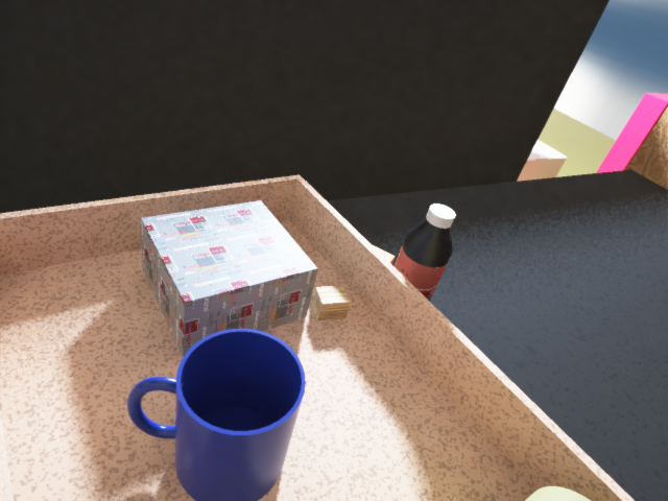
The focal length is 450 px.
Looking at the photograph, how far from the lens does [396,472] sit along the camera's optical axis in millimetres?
410

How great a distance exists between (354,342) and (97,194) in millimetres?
655

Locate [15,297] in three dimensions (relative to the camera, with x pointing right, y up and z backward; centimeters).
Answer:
(-33.1, -4.9, -47.2)

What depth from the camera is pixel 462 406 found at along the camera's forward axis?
1.558 feet

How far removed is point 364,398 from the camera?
46.6cm

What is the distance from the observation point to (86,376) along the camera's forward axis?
0.42 m

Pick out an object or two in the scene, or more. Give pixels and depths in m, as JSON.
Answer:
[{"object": "block", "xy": [330, 303], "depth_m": 0.525}, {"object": "mug", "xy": [234, 400], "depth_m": 0.416}, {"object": "box", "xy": [224, 270], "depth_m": 0.458}, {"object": "bottle", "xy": [427, 249], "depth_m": 0.517}]

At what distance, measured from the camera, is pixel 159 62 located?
0.80m

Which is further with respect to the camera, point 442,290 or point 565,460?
point 442,290

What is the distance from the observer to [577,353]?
1.957ft

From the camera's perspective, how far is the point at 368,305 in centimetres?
57.2

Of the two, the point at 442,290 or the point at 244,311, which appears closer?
the point at 244,311

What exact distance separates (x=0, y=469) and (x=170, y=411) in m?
0.13

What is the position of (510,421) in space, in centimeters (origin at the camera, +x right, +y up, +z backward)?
(16.7, -16.1, -42.8)

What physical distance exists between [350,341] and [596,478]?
261 millimetres

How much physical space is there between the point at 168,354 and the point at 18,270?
0.664 feet

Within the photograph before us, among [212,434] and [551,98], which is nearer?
[212,434]

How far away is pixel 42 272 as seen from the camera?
1.660 ft
